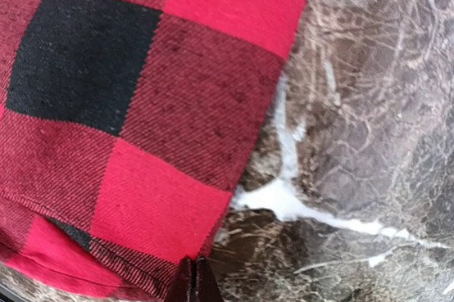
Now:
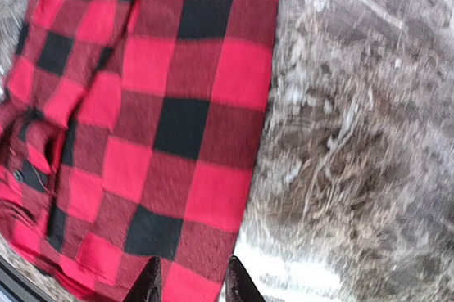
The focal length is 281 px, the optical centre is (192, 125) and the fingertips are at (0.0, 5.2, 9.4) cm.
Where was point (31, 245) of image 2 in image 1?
out of view
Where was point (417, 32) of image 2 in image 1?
out of view
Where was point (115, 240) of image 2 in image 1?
out of view
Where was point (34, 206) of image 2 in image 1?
out of view
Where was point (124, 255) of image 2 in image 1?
[9, 121]
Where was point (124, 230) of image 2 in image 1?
[10, 55]
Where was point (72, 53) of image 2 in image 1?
out of view
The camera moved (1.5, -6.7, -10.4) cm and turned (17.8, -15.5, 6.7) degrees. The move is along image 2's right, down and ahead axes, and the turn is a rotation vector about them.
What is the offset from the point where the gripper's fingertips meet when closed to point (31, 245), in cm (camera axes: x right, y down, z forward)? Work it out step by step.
Match in image 1: out of view, so can't triangulate
Depth: about 23.3 cm
Right of the camera: about -16.2 cm
Down from the camera: about 12.0 cm
Offset = (right, down, depth) - fingertips = (-16.2, 12.0, 23.3) - (0.0, 5.2, 9.4) = (-16.2, 6.8, 13.9) cm
Would the fingertips close on that exact spot? no
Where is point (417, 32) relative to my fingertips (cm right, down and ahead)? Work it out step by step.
Match in image 1: out of view, so can't triangulate
Depth: about 14.3 cm
Right of the camera: about 15.5 cm
Down from the camera: about -6.4 cm
Offset = (right, down, depth) - fingertips = (15.5, -6.4, 14.3) - (0.0, 5.2, 9.4) = (15.5, -11.6, 4.9) cm
Would the fingertips close on that exact spot? no
